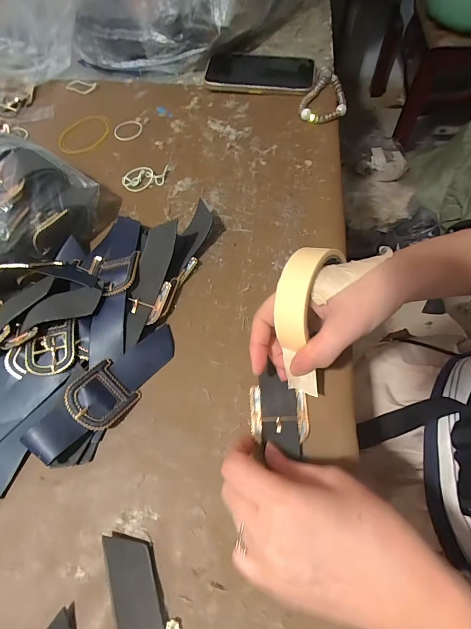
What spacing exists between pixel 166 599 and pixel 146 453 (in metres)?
0.099

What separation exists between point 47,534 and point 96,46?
61.3 centimetres

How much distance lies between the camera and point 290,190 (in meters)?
0.404

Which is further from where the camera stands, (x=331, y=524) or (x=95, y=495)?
(x=95, y=495)

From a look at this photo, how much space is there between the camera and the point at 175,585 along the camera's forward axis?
24.3cm

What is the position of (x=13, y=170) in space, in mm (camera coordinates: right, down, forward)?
(-225, -145, 344)

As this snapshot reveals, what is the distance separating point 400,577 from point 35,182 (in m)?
0.429

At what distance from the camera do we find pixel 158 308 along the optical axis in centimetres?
33.0

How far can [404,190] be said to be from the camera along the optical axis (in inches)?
44.51

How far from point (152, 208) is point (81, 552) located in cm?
34.0

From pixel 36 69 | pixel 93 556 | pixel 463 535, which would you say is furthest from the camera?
pixel 36 69

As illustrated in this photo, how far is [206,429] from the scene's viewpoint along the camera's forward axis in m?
0.291

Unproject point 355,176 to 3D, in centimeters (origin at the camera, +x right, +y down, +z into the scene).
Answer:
(43.4, -49.8, 122.7)

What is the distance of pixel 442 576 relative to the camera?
177 millimetres

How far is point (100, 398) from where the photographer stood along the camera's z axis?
290mm

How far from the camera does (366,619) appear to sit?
18.1 centimetres

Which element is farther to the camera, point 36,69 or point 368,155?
point 368,155

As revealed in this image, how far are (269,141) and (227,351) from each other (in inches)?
11.57

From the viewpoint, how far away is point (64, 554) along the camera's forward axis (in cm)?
25.6

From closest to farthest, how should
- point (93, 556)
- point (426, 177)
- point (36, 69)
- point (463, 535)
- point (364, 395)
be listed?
point (93, 556) → point (463, 535) → point (364, 395) → point (36, 69) → point (426, 177)

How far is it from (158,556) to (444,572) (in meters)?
0.187

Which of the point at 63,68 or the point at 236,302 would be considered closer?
the point at 236,302

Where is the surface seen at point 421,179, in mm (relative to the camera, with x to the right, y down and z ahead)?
(625, -455, 1144)
